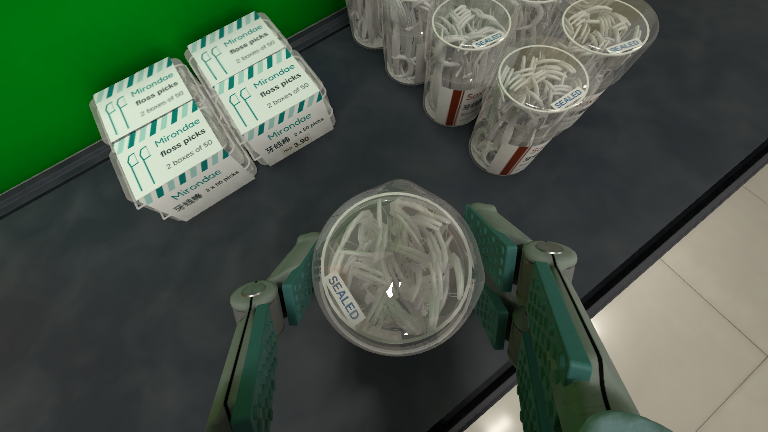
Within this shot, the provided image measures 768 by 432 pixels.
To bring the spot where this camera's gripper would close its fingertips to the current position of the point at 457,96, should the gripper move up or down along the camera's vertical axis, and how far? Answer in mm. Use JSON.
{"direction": "up", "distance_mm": 112}

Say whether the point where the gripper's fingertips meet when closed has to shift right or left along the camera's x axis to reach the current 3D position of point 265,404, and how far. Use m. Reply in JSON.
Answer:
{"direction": "left", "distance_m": 0.034}

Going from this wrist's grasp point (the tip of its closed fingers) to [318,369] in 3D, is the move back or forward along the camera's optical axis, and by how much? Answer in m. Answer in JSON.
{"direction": "forward", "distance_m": 0.058}

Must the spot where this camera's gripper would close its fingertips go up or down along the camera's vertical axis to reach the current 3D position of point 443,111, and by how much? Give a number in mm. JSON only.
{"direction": "up", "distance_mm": 108}

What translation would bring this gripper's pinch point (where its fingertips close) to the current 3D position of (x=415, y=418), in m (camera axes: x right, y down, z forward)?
(0.015, 0.108, 0.046)

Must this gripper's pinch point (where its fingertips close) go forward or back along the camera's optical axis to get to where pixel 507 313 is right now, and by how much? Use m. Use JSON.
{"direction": "back", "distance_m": 0.030}

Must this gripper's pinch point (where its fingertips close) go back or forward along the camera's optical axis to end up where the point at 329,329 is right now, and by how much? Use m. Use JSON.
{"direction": "forward", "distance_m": 0.066}

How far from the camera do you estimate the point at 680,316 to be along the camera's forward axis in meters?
1.16

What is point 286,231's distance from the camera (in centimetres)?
22.1

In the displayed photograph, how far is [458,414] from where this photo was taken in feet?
0.59

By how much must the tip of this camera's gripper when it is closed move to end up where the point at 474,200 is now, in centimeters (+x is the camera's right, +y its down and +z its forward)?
(6.8, -3.3, 9.2)

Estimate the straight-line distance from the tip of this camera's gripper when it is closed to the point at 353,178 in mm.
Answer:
121

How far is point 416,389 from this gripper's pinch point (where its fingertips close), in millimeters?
107

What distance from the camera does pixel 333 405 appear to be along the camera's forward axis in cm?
17.9

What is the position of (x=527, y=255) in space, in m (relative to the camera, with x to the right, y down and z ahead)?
(0.044, 0.012, 0.085)

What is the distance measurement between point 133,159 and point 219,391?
0.21 meters

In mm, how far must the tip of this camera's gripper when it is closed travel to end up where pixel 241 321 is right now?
67

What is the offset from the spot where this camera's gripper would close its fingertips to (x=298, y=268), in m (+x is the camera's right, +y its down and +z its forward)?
(-0.039, 0.000, -0.021)

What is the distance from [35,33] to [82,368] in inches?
9.23

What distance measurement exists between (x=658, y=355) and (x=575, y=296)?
159.7 cm
